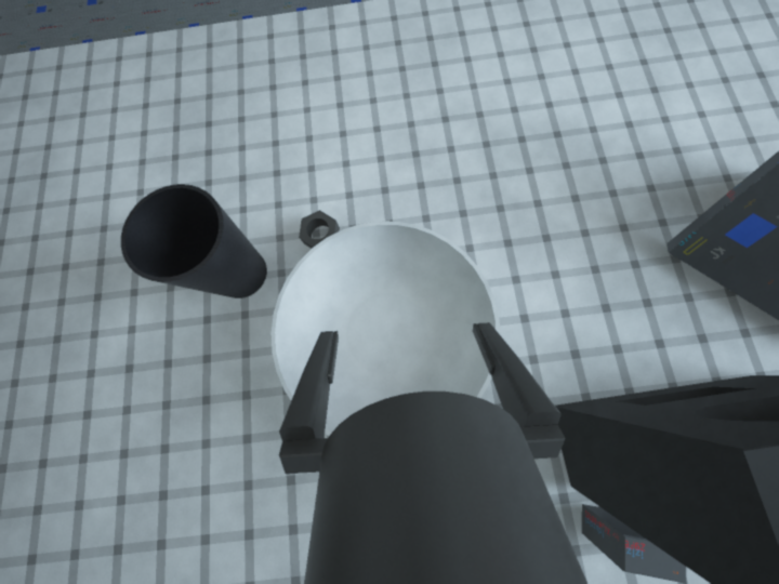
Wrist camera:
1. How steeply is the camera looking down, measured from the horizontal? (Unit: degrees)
76 deg
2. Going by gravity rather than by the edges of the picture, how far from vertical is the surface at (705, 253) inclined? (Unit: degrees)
36 deg
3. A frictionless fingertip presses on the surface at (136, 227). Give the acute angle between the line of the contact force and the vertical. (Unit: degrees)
84 deg
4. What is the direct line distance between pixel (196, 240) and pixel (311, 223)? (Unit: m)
0.10m
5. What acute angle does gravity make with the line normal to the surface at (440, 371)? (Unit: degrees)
30 deg
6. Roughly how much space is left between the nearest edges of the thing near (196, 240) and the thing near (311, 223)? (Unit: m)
0.04m
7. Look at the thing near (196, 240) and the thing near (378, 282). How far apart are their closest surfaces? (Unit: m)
0.03m
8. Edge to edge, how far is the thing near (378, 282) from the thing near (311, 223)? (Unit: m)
0.02m
